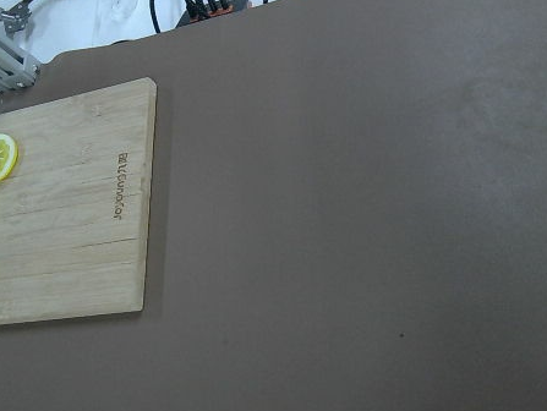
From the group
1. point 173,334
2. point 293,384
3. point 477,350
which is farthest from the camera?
point 173,334

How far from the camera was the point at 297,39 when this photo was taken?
1.810ft

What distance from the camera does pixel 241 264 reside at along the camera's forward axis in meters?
0.49

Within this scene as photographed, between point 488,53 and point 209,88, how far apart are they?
0.26m

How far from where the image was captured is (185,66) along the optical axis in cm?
59.1

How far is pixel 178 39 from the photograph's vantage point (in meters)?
0.61

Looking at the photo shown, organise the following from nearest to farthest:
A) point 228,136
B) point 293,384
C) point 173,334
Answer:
point 293,384
point 173,334
point 228,136

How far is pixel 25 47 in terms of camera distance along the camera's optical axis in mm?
857

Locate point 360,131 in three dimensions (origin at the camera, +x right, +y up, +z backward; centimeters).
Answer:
(7.5, 6.4, -49.4)

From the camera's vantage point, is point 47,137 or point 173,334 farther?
point 47,137

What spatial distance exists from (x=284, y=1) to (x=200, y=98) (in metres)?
0.13

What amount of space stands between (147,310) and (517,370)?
0.30 m

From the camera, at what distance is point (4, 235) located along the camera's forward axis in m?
0.57

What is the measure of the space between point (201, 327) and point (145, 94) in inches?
9.64

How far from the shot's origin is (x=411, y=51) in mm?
504

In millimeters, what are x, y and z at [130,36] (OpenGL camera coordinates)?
(-198, 235, -789)

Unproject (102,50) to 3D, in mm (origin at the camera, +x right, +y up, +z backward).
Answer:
(-192, 174, -640)

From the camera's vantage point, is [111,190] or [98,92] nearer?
[111,190]

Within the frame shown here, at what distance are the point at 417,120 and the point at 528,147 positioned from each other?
0.09 meters

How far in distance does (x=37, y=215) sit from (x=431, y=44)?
0.41 meters

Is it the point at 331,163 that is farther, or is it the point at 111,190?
the point at 111,190

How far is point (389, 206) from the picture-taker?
0.46 metres

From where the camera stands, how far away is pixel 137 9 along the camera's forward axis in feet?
2.62
